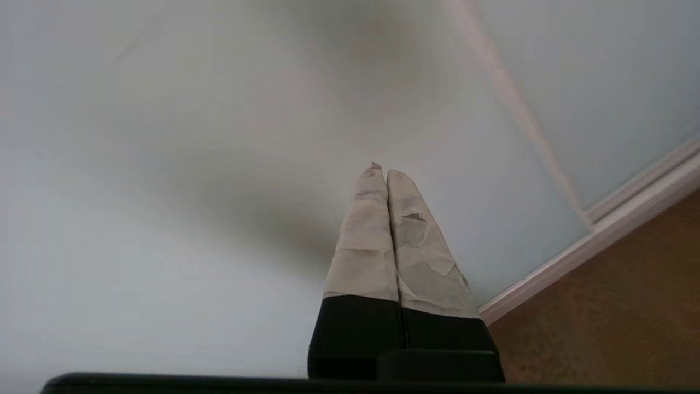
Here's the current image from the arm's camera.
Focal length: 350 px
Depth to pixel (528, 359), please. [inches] ~31.6 inches
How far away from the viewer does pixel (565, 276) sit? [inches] ~31.7 inches
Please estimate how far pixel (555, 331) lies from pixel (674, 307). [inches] ~8.7 inches
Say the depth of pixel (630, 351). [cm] ~70.8 centimetres
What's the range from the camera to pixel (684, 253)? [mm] ~714 millimetres
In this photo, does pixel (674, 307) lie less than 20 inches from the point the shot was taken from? No
